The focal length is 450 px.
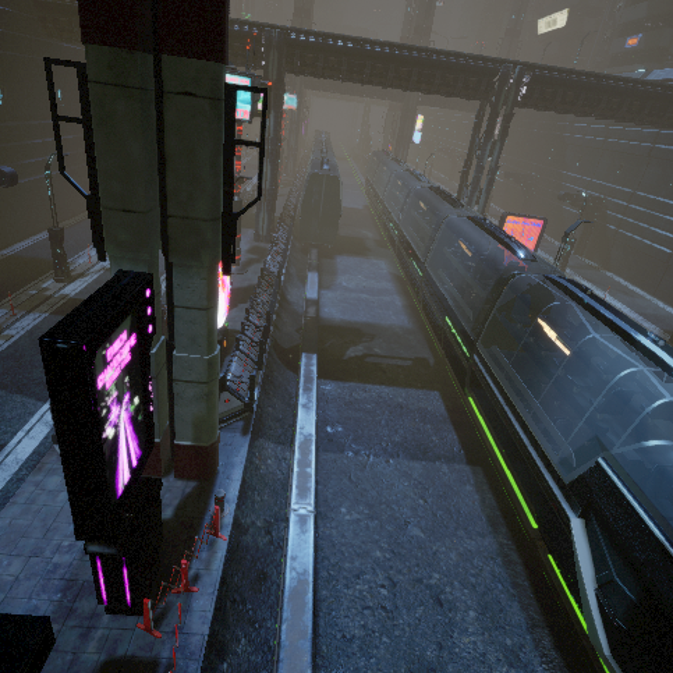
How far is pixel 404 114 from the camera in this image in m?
53.6

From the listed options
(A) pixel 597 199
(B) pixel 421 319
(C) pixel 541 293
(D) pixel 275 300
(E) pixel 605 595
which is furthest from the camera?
(A) pixel 597 199

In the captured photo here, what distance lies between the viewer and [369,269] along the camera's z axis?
31.4 meters

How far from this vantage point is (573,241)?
3251 centimetres

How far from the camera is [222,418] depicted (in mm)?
13108

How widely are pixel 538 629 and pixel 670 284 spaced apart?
27738mm

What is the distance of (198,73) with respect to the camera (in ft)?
23.1

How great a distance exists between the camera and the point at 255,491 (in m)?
11.9

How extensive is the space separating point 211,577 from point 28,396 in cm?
834

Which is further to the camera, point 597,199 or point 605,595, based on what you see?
point 597,199

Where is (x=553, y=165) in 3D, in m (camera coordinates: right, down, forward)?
(21.69, -17.21, 45.30)

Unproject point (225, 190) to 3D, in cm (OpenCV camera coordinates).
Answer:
(-208, -272, 818)

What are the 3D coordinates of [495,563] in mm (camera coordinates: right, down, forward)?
(4048, 5813, 11595)

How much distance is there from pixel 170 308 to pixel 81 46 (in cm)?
2926

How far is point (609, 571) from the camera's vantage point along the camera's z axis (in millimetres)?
8341

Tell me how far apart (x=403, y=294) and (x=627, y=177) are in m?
21.5

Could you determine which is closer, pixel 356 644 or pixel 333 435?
pixel 356 644

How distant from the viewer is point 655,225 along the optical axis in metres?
31.2

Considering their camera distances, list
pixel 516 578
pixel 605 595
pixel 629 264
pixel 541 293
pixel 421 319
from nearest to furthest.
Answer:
1. pixel 605 595
2. pixel 516 578
3. pixel 541 293
4. pixel 421 319
5. pixel 629 264

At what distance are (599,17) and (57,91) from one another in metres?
75.4

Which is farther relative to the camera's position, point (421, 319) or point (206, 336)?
point (421, 319)

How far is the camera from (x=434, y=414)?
17015 millimetres

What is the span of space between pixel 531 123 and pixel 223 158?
173ft
